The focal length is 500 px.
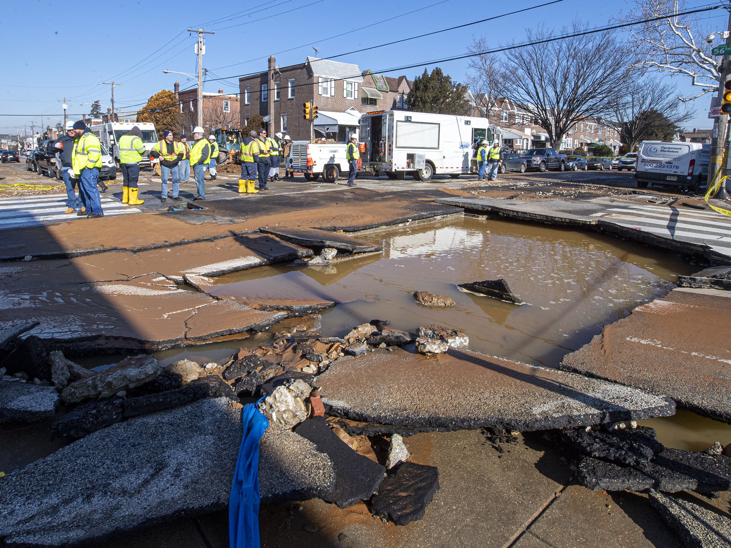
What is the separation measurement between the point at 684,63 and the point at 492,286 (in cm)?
2438

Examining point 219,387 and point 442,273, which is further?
point 442,273

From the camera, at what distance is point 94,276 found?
5.94m

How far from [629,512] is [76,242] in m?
7.61

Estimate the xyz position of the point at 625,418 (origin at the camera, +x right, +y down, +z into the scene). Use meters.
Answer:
(1.54, 0.85, 2.96)

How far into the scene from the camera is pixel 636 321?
474 cm

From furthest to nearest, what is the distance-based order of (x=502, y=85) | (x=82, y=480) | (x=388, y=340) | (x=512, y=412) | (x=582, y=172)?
(x=502, y=85) > (x=582, y=172) > (x=388, y=340) > (x=512, y=412) > (x=82, y=480)

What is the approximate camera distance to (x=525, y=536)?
2.35 m

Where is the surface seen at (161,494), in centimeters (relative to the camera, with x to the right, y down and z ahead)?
(-91, 98, 224)

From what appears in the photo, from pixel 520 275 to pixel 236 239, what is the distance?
173 inches

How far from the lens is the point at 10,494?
222cm

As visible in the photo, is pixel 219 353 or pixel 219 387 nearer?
pixel 219 387

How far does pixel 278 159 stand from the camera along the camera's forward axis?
1705 centimetres

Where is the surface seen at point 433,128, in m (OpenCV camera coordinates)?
(2.91, -6.26, 21.57)

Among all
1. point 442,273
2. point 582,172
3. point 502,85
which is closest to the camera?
point 442,273

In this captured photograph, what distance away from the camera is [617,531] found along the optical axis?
241 centimetres

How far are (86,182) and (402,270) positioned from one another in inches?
252

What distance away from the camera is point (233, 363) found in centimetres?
385

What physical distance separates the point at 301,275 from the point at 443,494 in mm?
4592

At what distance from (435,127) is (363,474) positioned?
20693mm

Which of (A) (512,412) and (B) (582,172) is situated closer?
(A) (512,412)

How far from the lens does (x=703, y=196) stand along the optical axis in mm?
16036

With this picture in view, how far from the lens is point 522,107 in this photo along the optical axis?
4147cm
